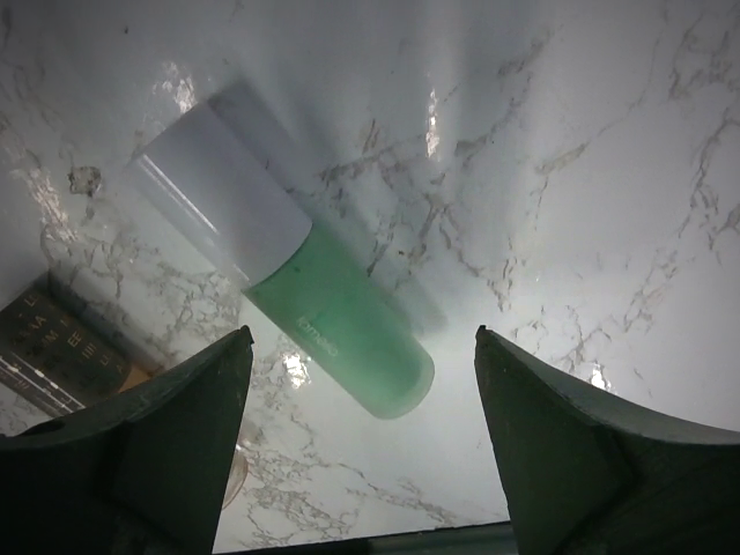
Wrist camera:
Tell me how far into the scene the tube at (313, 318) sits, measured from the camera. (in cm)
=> 13.9 cm
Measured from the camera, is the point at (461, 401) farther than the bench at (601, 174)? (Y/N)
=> Y
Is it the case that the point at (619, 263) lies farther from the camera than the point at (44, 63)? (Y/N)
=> Y
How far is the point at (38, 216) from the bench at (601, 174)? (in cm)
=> 18.6 cm
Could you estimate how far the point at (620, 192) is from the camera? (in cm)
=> 14.7 cm
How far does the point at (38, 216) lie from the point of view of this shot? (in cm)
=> 15.0 cm
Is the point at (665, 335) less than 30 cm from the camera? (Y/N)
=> Y
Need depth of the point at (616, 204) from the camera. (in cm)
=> 14.9 cm
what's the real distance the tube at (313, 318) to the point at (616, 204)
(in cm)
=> 10.6 cm
